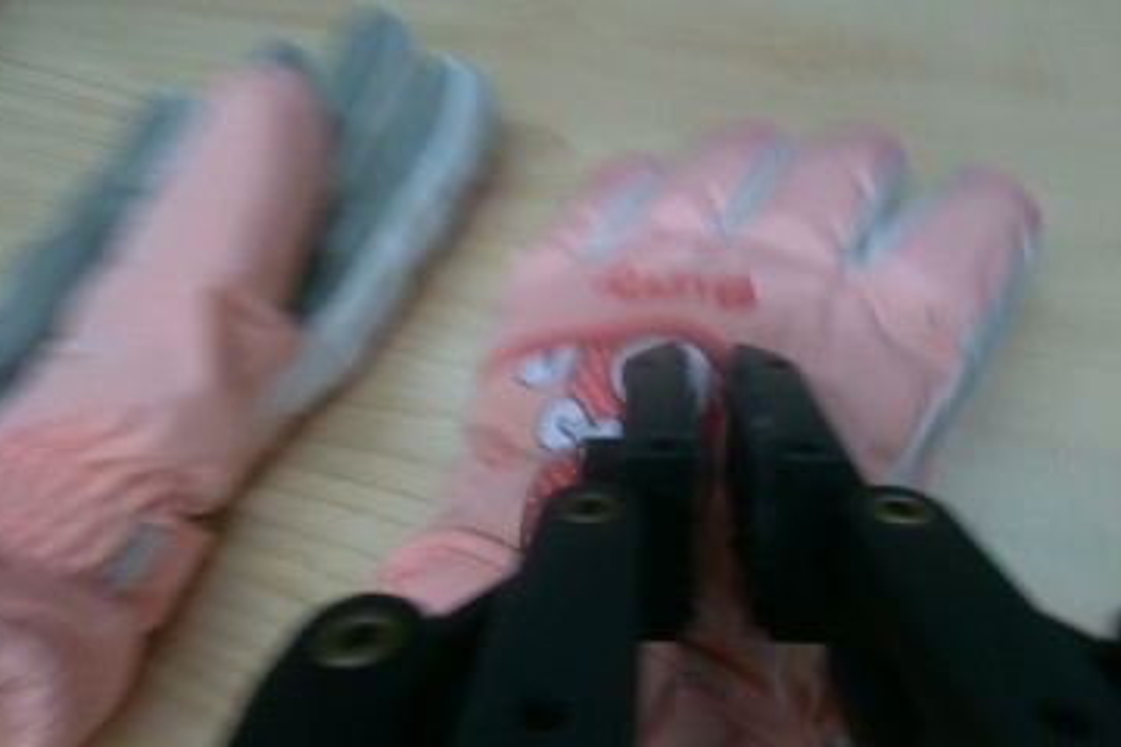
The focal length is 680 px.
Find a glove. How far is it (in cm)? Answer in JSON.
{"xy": [163, 387], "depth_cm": 13.0}
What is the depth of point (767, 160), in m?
0.17
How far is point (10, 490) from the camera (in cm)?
12.2
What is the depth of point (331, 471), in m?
0.16
